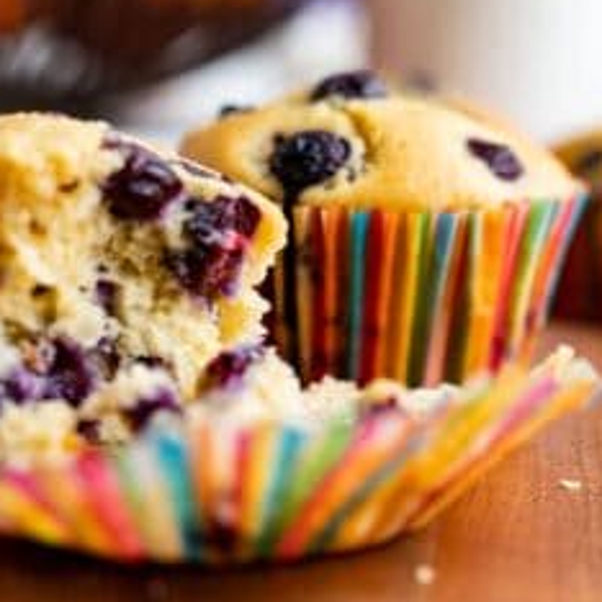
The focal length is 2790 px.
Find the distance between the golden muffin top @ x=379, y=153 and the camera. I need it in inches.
Roughly 19.6 inches.
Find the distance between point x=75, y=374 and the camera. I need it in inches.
Roughly 16.8 inches.
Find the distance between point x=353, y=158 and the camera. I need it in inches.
Roughly 19.6 inches.
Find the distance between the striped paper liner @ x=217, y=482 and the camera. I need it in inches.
Roughly 14.6 inches.
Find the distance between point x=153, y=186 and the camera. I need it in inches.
Roughly 16.6 inches.
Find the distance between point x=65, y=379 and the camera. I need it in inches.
Roughly 16.7 inches.
